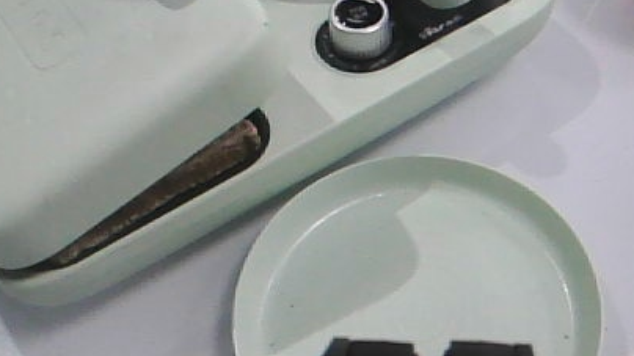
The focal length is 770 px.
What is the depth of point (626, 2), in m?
0.536
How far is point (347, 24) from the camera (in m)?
0.407
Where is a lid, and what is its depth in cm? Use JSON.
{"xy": [80, 77], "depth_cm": 33.4}
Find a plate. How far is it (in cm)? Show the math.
Position in the image: (426, 253)
Opposite edges: (237, 286), (596, 284)
Apparent size = √((596 - 237)² + (286 - 284)²) = 359 px
Physical size ≈ 18.3 cm
Distance from the camera = focal length × physical size / apparent size = 770 × 18.3 / 359 = 39.3 cm
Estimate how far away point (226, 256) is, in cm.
42.0
